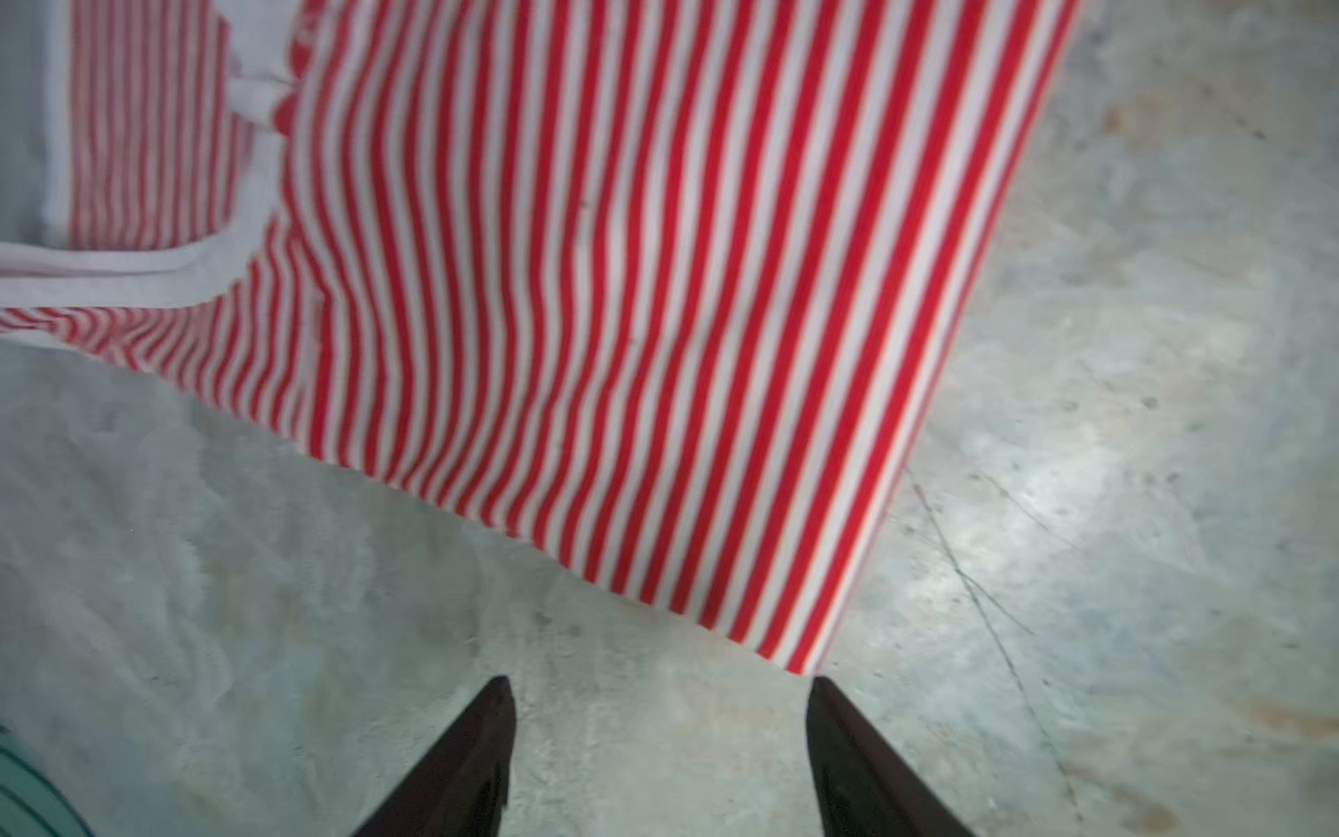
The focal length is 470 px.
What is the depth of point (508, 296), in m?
0.15
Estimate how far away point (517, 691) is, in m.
0.18
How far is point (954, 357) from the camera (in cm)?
12.4
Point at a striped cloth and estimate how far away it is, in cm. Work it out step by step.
Location: (597, 298)
Opposite edges: (290, 52), (948, 341)
Span in pixels = √((948 - 290)² + (341 - 52)²) = 719 px
Actual span ≈ 22.9 cm
Distance = focal length × actual span / span in pixels = 470 × 22.9 / 719 = 15.0 cm
